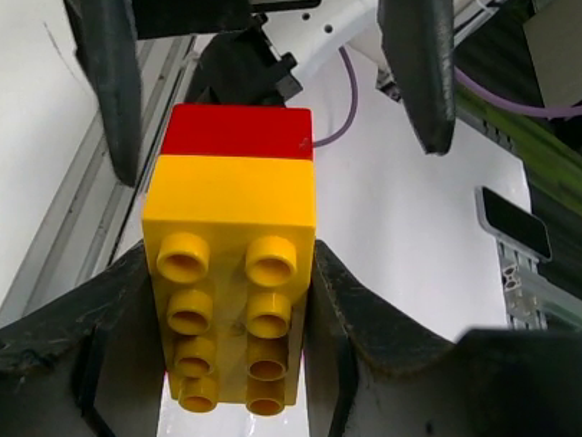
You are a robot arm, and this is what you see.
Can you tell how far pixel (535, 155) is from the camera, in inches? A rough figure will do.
It's about 129 inches away.
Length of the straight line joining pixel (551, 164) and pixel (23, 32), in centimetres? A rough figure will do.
The distance is about 334 centimetres.
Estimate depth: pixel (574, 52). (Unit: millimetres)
Approximately 3669 millimetres.
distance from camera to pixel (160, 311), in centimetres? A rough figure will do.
12 centimetres from the camera.
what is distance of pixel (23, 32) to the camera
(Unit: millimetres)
I'd say 519 millimetres.
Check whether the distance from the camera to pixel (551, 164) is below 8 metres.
Yes.
